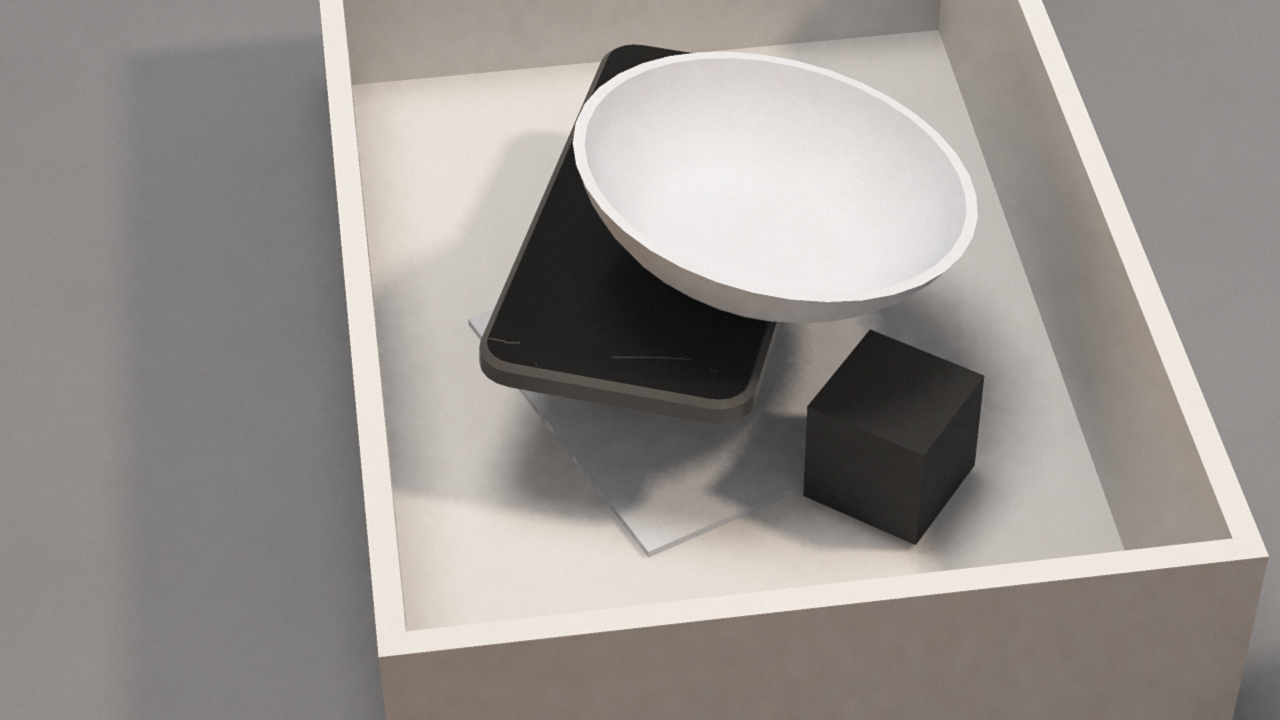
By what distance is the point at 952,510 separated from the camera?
28.36 inches

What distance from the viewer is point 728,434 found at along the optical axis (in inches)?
29.06

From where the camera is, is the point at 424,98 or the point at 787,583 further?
the point at 424,98

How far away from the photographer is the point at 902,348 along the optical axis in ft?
2.339

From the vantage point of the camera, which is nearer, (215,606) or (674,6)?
(215,606)

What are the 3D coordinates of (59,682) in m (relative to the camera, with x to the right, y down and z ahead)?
(-0.146, 0.081, 0.685)

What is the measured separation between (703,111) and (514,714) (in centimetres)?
20.5

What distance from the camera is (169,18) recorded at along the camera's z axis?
884mm

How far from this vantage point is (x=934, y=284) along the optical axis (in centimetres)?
78.4

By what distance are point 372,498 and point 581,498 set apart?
108 mm

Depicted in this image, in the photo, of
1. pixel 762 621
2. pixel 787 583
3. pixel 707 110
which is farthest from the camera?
pixel 707 110

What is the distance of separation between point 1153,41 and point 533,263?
252 millimetres

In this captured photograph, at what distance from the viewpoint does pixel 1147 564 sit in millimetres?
610

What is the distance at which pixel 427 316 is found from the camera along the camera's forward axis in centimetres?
77.6

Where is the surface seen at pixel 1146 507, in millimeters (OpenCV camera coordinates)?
(127, 37, 684)

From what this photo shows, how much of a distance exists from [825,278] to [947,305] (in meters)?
0.072

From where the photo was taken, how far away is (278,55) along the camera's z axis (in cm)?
86.9
